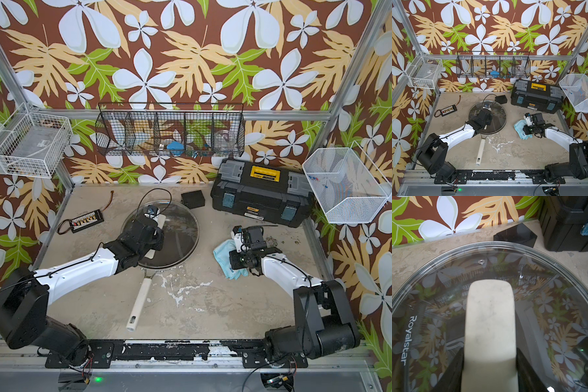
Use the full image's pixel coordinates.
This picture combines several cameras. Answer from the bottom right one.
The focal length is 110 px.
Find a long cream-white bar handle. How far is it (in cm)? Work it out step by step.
Pixel: (490, 314)
Edge pixels: (464, 335), (515, 335)
Size in pixels = 515 - 464 = 51 px
True size ≈ 3.9 cm
Distance from the camera = focal length × true size / size in pixels = 110 × 3.9 / 51 = 8.4 cm
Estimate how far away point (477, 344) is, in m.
0.08
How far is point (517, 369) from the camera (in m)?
0.08
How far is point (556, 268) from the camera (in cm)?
18.1
